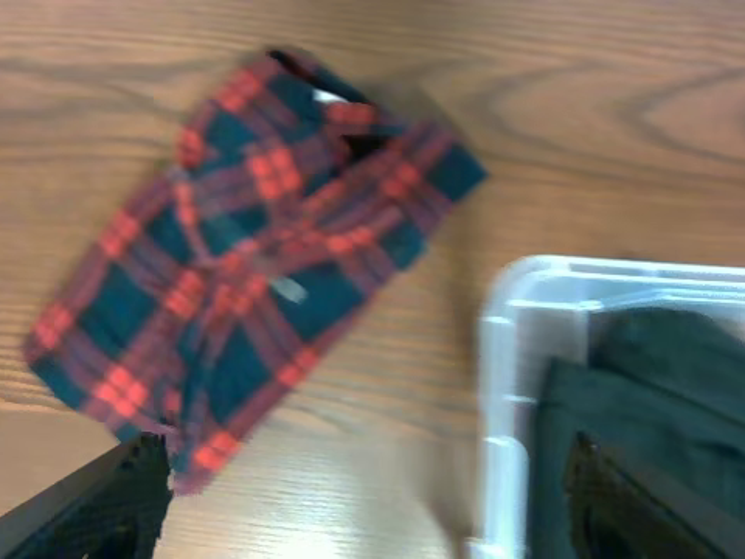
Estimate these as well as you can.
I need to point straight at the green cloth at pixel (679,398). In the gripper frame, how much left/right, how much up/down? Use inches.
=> right 8.4, down 5.6
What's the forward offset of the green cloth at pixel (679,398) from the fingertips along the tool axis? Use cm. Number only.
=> 19.1
